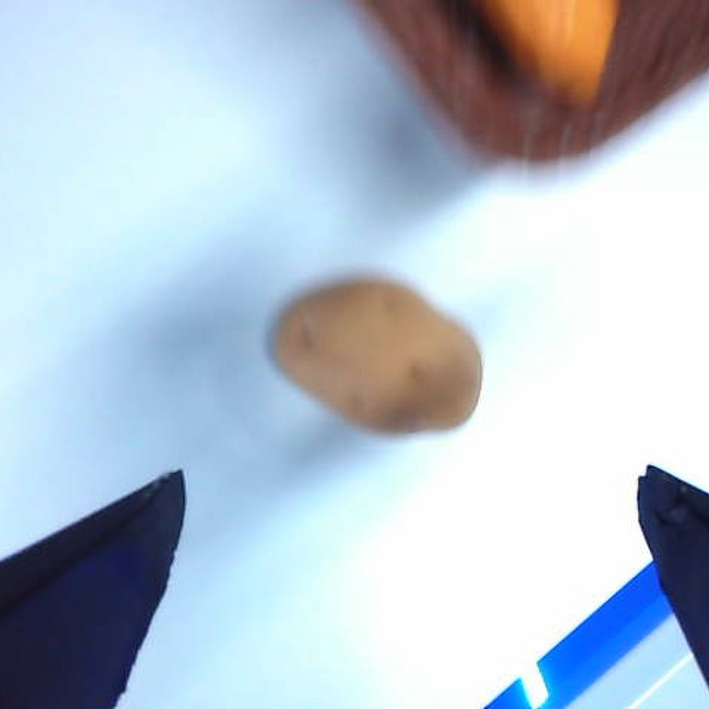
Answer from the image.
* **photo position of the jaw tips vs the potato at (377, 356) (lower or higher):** Lower
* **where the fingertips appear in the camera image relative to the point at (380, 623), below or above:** Above
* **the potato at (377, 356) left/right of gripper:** Left
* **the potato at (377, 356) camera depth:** 260 mm
